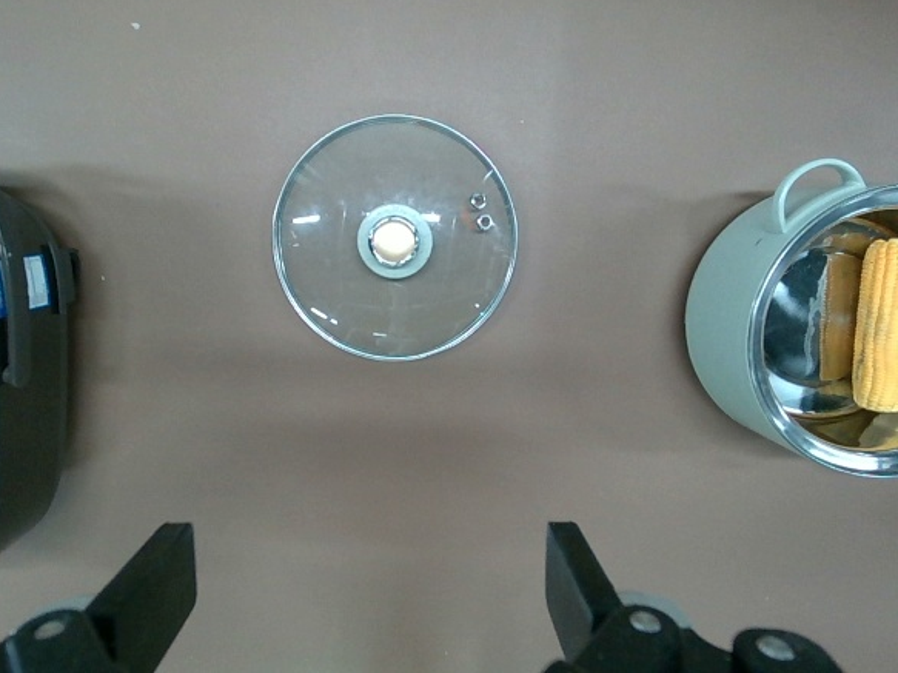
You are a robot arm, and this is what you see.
* **horizontal and vertical TCP correction for the pot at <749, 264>:** right: 291 millimeters, then up: 71 millimeters
* **approach-axis distance from the fingertips to the lid at <396, 241>:** 389 millimeters
* **wrist-cam vertical offset from the tool axis to the lid at <396, 241>:** up: 91 millimeters
* **TCP approach distance the pot:** 335 millimeters
